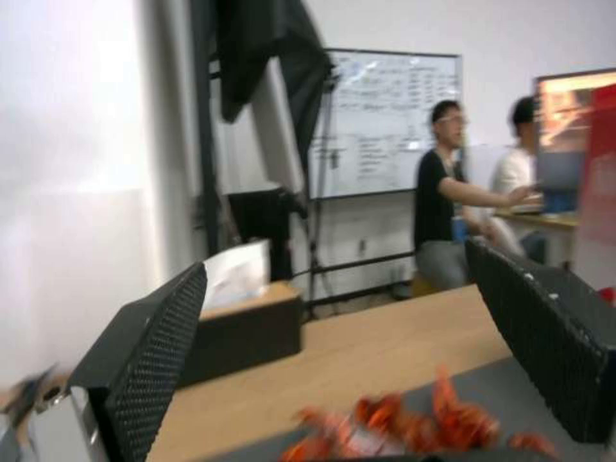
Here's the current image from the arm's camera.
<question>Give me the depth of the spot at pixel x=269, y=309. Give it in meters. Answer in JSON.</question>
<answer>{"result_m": 0.502}</answer>
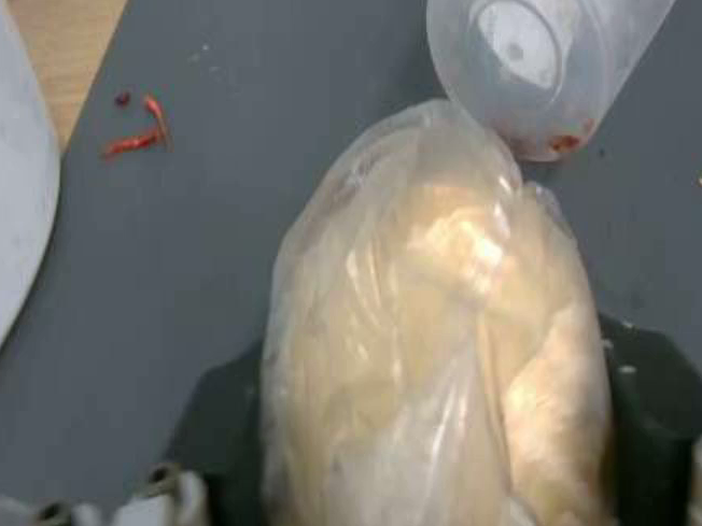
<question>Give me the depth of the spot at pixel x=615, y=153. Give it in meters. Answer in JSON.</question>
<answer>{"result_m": 0.166}</answer>
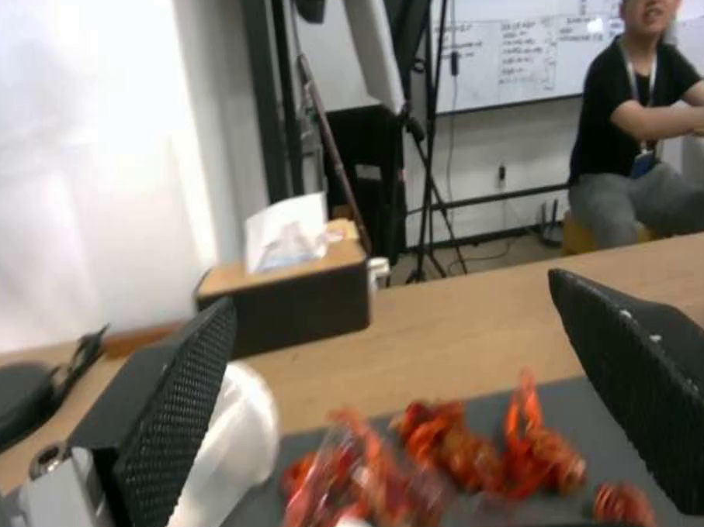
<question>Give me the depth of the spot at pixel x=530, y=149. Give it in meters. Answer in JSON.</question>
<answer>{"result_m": 2.612}</answer>
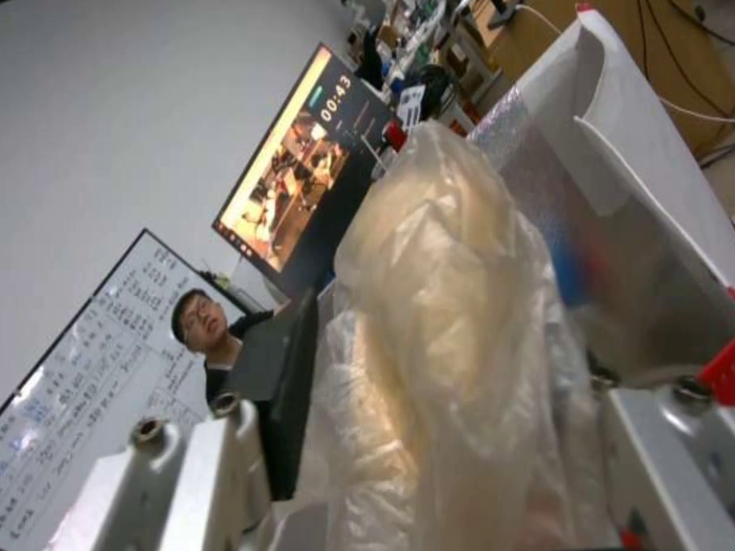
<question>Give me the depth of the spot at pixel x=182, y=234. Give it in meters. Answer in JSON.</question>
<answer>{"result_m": 2.804}</answer>
